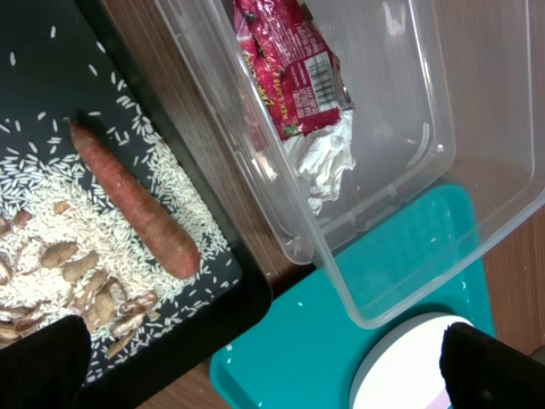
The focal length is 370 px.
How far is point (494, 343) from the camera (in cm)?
7.8
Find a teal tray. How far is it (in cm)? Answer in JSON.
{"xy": [286, 367], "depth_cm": 36.6}
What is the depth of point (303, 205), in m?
0.19
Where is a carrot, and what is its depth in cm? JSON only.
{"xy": [164, 234], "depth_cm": 24.4}
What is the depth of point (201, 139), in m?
0.26
